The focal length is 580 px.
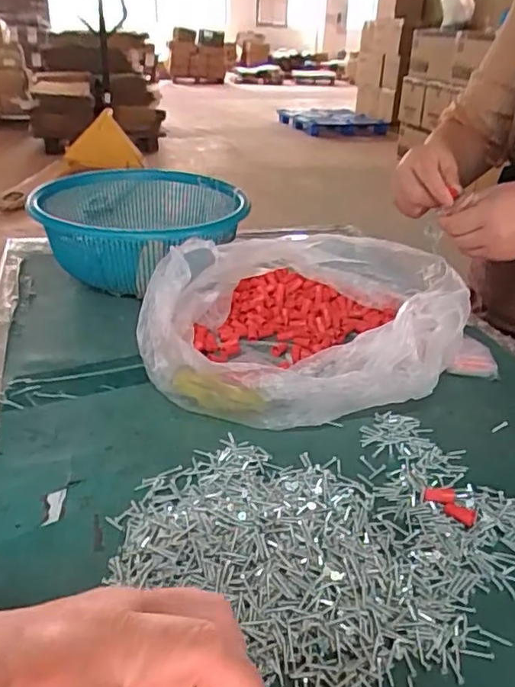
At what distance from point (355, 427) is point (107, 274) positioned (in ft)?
1.32

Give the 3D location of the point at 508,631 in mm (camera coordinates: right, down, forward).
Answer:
(160, 184, 360)

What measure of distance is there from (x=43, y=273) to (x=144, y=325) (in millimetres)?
319

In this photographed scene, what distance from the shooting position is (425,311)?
0.61 metres

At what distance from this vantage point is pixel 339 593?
364 mm

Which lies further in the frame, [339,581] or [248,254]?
[248,254]

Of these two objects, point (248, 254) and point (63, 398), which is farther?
point (248, 254)

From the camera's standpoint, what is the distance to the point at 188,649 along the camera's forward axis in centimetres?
18.2

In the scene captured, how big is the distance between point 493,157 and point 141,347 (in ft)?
2.27

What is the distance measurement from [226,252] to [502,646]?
0.51 m

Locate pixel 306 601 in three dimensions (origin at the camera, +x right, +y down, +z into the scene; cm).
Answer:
(3.1, 16.3, 36.0)

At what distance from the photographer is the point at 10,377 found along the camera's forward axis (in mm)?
609

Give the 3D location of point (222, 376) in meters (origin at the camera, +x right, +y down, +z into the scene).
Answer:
(-0.032, 0.030, 0.522)

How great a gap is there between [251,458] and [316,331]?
0.24 meters

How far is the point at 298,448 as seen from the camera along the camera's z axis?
1.703ft

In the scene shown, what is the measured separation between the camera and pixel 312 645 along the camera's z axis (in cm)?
34.1

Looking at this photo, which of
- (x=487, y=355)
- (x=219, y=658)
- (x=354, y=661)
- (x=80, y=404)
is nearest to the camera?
(x=219, y=658)

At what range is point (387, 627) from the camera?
35.1 cm

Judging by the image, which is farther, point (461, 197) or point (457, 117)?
point (457, 117)

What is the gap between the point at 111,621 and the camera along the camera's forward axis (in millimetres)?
194

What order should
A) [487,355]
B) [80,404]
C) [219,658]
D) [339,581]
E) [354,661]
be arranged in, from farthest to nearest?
[487,355]
[80,404]
[339,581]
[354,661]
[219,658]

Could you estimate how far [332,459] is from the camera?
0.50m

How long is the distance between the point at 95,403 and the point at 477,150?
2.473ft
